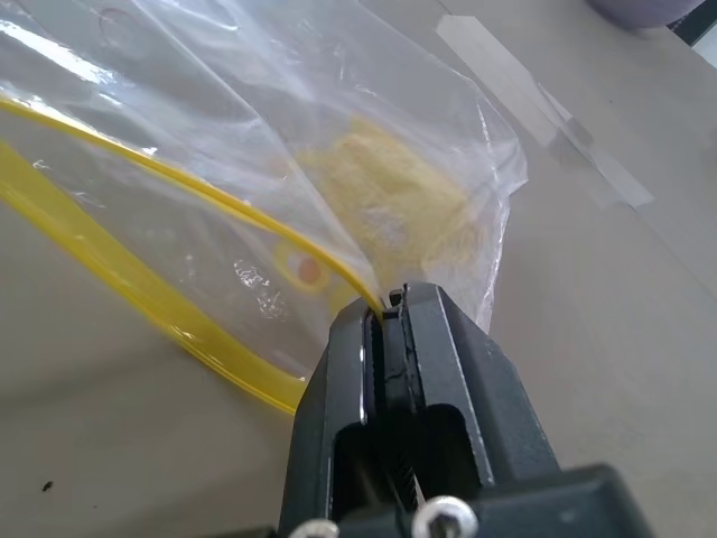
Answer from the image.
1. In terms of distance from the camera, does the point at (x=699, y=383) exceed the point at (x=447, y=219)? Answer yes or no.
yes
2. What's the depth of the point at (x=604, y=433) in this frame?
roughly 0.144 m
3. Measure how far the point at (x=699, y=383) and the point at (x=697, y=373) are from each other.
roughly 0.005 m
4. Can you tell me which is farther away, the point at (x=618, y=203) or the point at (x=697, y=373)?
the point at (x=618, y=203)
5. Camera distance of the point at (x=459, y=54)?
roughly 0.272 m
